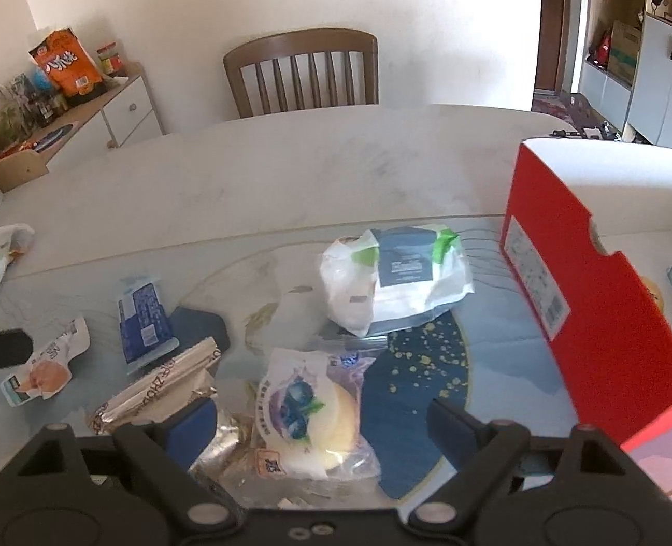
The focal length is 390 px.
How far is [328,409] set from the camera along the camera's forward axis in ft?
0.65

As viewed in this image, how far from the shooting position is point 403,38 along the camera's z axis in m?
1.04

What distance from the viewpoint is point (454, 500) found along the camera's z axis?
0.06m

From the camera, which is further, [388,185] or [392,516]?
[388,185]

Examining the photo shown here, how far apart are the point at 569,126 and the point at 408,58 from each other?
2.411 feet

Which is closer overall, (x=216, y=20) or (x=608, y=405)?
(x=608, y=405)

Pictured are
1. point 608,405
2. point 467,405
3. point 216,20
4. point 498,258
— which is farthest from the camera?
point 216,20

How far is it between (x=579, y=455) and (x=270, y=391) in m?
0.18

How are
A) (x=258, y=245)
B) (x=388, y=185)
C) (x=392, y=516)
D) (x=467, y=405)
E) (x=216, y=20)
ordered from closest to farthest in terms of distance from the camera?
(x=392, y=516) < (x=467, y=405) < (x=258, y=245) < (x=388, y=185) < (x=216, y=20)

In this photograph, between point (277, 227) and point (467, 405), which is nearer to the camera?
point (467, 405)

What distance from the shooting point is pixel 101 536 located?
40 millimetres

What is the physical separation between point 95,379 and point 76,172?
49.4cm

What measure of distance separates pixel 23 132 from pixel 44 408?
96.5cm

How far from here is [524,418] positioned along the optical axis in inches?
8.77

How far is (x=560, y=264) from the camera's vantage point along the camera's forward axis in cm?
23.3

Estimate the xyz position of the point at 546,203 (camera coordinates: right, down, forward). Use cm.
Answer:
(14.7, -5.2, 24.0)

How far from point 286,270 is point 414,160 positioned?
0.22 metres

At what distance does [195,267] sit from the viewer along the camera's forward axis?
355 millimetres

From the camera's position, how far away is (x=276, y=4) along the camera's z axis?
0.95 m

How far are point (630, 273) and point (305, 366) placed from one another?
0.622ft

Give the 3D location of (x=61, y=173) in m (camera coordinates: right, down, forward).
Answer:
(-0.521, -0.207, 0.591)

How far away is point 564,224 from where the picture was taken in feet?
0.73

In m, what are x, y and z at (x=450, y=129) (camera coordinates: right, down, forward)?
(0.160, -0.205, 0.502)
